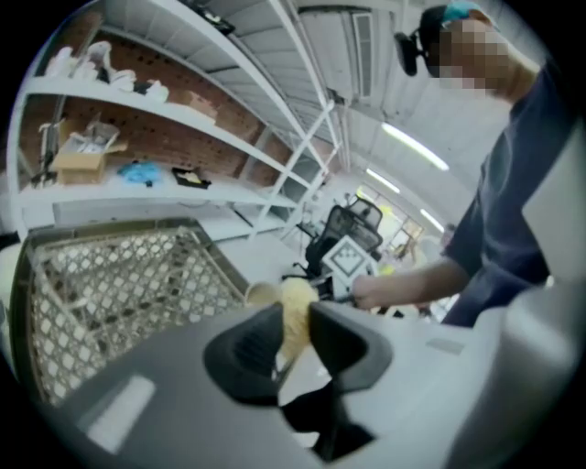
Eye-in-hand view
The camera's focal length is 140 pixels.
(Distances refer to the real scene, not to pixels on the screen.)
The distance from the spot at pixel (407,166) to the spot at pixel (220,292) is 3.73 metres.
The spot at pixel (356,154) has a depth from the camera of 3.28 metres.
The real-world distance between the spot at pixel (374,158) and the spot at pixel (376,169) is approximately 0.45 metres.
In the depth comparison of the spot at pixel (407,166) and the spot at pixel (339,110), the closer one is the spot at pixel (339,110).
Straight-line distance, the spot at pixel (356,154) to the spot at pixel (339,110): 1.75 metres.
